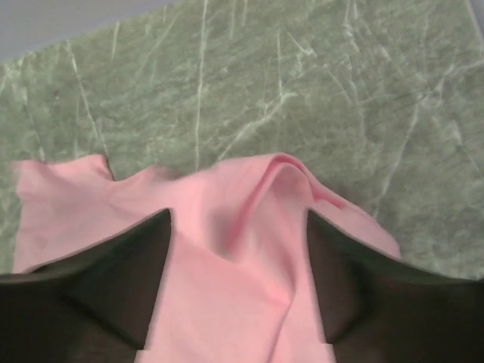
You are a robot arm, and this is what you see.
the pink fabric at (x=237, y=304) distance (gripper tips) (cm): 26
